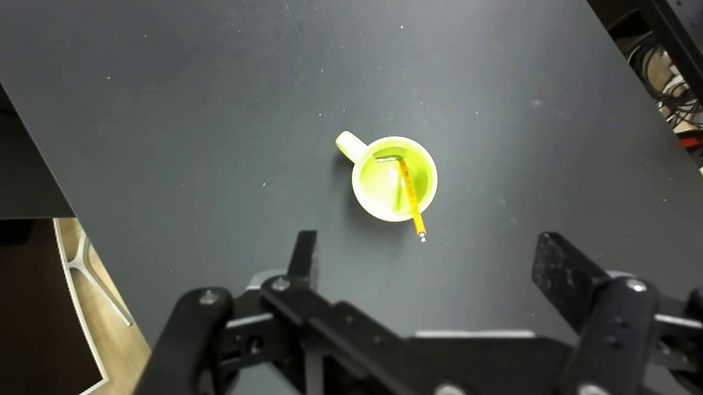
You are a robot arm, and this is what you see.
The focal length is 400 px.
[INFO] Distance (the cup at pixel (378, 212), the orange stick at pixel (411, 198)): 39 millimeters
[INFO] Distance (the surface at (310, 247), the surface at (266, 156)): 393 millimeters
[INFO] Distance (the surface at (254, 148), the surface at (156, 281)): 213 millimeters
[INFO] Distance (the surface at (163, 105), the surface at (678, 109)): 1427 millimeters
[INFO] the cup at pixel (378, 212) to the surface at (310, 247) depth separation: 269 millimeters
